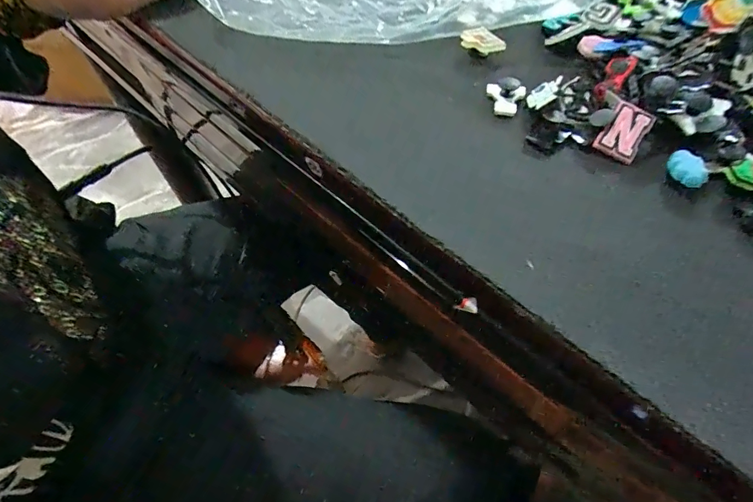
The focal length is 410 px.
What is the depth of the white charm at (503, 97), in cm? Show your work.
Edge pixels: (485, 93), (526, 93)
Actual span ≈ 2.2 cm
Span in pixels = 526 - 485 = 41 px
Distance = focal length × actual span / span in pixels = 410 × 2.2 / 41 = 22.0 cm
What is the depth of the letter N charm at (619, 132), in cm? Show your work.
Edge pixels: (638, 107), (609, 157)
Actual span ≈ 2.8 cm
Span in pixels = √((638 - 609)² + (157 - 107)²) = 58 px
Distance = focal length × actual span / span in pixels = 410 × 2.8 / 58 = 19.8 cm
